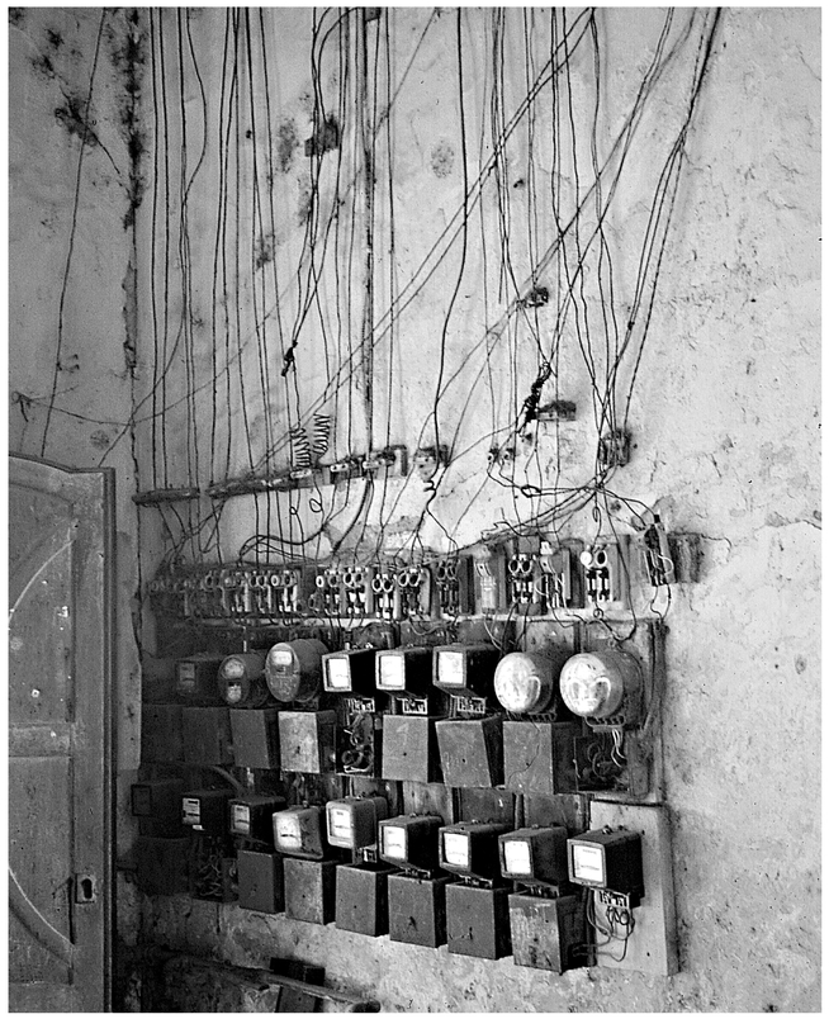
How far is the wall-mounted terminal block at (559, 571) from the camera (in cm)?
304.9
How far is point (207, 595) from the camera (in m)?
3.850
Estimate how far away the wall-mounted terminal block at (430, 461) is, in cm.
337.9
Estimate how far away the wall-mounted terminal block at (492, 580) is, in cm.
318.4
